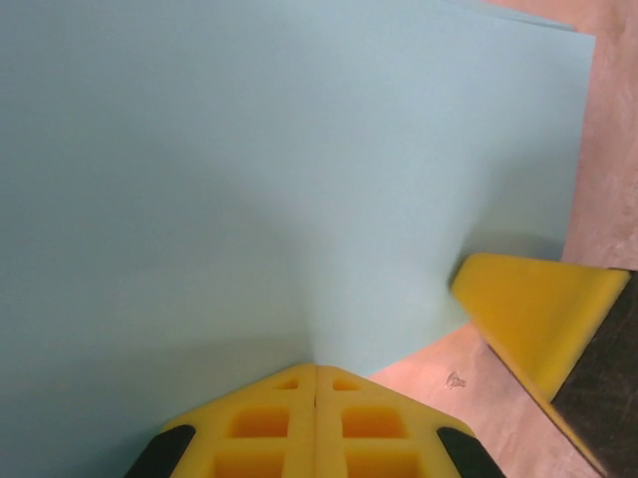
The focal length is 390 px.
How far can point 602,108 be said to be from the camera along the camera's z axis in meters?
0.162

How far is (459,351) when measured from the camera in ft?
0.443

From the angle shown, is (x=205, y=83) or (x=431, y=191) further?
(x=431, y=191)

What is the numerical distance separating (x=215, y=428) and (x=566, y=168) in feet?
0.522

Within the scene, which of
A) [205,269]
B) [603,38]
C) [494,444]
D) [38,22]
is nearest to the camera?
[38,22]

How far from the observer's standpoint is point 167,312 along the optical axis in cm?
6.9

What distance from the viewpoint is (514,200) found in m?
0.135

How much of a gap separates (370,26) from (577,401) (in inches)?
3.62

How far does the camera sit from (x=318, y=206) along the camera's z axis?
0.085 metres

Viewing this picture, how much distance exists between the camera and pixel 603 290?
8.4cm

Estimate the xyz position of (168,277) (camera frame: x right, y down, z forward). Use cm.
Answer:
(-2.5, 0.6, 6.8)

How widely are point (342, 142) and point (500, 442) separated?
16.5 cm

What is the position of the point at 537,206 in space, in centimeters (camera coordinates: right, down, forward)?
(8.5, -1.3, 14.6)

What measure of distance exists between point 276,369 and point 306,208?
0.120 feet

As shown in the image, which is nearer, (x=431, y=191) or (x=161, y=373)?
(x=161, y=373)

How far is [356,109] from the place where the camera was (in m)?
0.085

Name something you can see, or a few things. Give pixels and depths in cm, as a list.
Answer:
- paper [250, 179]: 7.3 cm

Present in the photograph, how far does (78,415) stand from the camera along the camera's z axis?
0.065 metres
